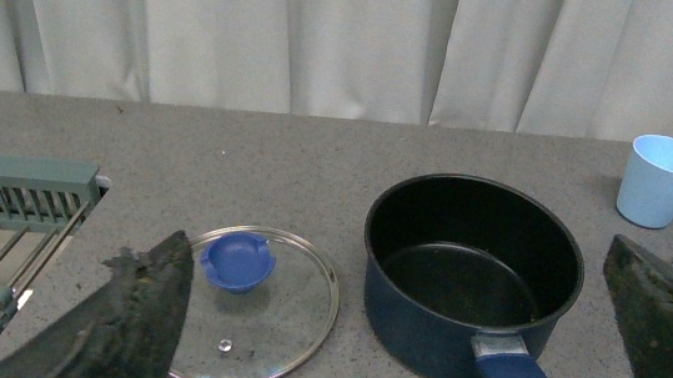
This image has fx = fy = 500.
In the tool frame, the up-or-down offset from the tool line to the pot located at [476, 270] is 261 millimetres down.
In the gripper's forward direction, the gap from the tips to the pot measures 278 millimetres.
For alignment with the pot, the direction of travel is right.
